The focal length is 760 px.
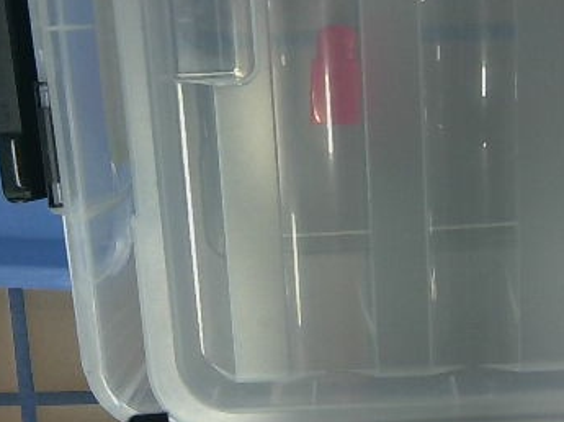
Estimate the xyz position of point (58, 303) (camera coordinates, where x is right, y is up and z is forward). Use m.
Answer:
(-0.149, -0.061, 0.526)

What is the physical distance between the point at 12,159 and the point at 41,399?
25.3 cm

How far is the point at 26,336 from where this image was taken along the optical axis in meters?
0.54

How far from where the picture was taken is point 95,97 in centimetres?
33.8

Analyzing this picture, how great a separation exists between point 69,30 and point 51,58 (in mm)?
14

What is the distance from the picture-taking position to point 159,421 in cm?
14.6

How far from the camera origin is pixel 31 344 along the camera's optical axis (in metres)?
0.54

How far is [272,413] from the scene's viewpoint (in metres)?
0.35

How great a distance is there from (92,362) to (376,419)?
128 millimetres

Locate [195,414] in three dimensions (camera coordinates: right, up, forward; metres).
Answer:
(-0.038, -0.091, 0.352)

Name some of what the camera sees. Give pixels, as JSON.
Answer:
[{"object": "lid", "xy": [335, 72]}]

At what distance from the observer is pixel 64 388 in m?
0.54

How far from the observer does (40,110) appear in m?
0.33

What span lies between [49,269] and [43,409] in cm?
11.5

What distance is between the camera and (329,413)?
0.35 m
